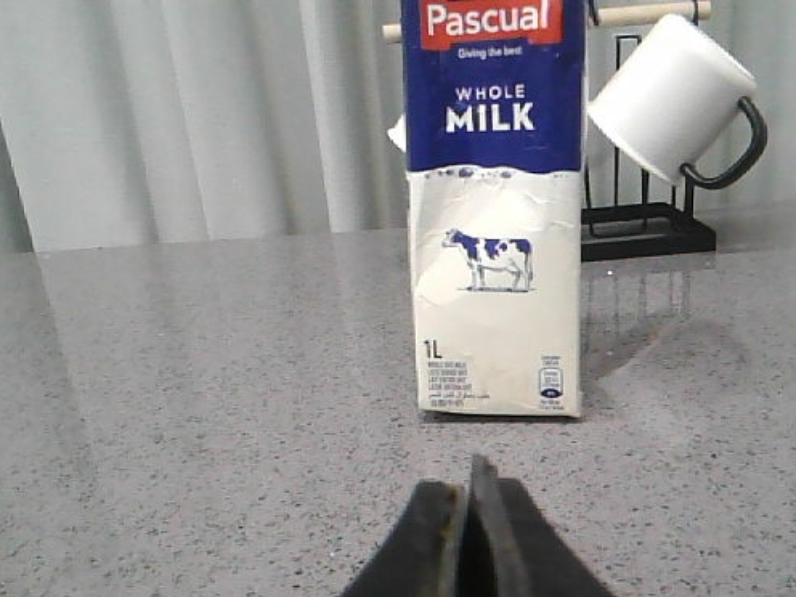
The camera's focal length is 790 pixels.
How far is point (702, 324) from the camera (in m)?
0.464
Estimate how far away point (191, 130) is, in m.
0.731
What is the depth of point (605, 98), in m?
0.561
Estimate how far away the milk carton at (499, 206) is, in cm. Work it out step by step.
True size ≈ 7.1 cm
Edge pixels: (407, 204), (579, 209)
Size in pixels = √((579 − 407)² + (209 − 204)²) = 172 px
Depth = focal length × true size / size in pixels = 790 × 7.1 / 172 = 32.6 cm
